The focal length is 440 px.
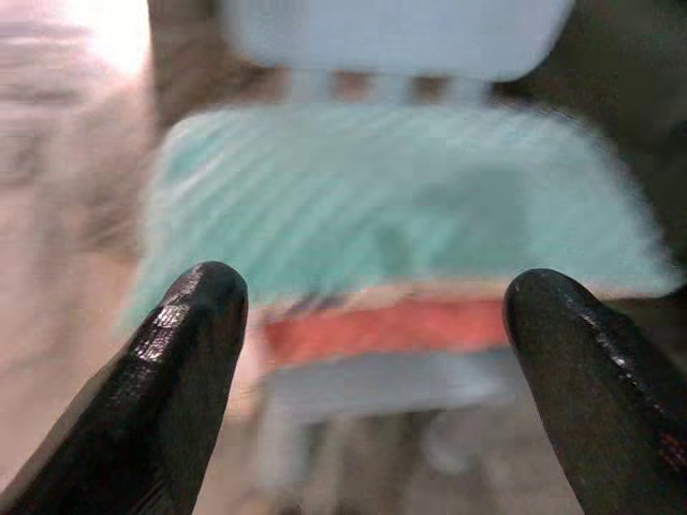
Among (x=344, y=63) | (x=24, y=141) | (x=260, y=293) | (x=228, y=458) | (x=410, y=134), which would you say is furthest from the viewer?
(x=24, y=141)

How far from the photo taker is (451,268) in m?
0.32

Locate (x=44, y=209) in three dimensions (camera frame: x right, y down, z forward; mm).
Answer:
(-599, -92, 861)

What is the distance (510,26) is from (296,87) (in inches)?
9.28

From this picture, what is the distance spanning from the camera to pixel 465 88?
1.640 feet

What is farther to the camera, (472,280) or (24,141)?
(24,141)

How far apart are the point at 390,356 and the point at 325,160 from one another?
0.20 metres

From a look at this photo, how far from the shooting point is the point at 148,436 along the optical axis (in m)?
0.06

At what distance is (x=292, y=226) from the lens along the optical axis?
30.5cm

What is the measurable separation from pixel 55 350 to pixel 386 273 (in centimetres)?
72.6

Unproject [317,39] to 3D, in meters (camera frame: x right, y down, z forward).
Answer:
(-0.029, -0.218, 0.436)

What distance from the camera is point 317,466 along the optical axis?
2.124 feet

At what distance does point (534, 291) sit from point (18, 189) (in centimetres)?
106.1

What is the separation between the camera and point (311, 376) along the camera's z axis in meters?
0.40

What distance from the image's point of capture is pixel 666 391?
61mm

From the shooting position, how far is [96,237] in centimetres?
84.6

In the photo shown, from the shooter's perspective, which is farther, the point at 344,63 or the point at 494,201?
the point at 344,63
